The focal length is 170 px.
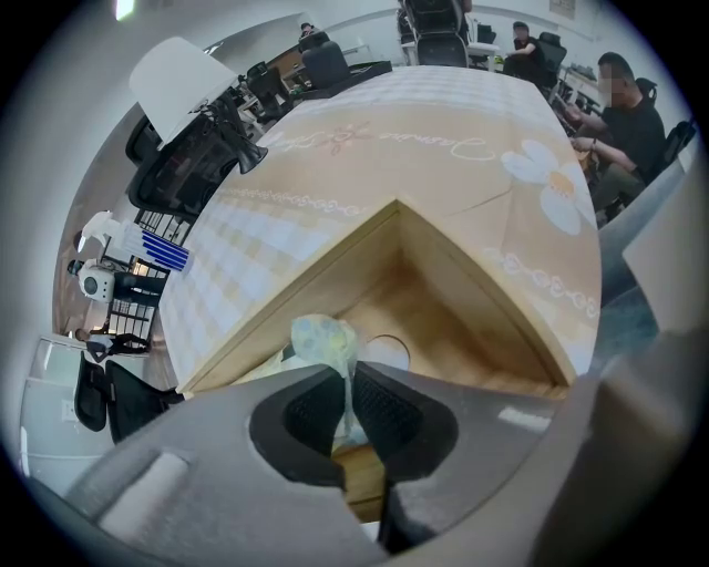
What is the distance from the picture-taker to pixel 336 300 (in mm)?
120

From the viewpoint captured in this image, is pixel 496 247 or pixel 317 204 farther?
pixel 317 204

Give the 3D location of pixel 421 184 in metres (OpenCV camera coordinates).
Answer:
(0.080, -0.109, 0.165)

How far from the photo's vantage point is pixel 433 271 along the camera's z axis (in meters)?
0.094

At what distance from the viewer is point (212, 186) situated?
1.766 ft

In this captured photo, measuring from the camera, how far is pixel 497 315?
5.8 cm

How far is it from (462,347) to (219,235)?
1.380 feet

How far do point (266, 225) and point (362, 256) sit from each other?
208 millimetres

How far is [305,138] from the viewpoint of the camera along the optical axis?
0.977ft

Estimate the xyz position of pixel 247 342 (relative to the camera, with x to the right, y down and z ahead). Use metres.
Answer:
(-0.063, 0.038, 0.090)

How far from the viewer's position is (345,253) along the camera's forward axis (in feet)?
0.269

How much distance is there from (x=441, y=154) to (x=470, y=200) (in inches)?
3.40

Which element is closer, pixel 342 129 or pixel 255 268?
pixel 255 268

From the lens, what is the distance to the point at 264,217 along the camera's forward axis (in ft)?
0.798

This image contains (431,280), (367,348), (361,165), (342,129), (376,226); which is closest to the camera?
(376,226)

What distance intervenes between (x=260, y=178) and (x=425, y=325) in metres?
0.398

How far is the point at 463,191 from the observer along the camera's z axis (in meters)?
0.146
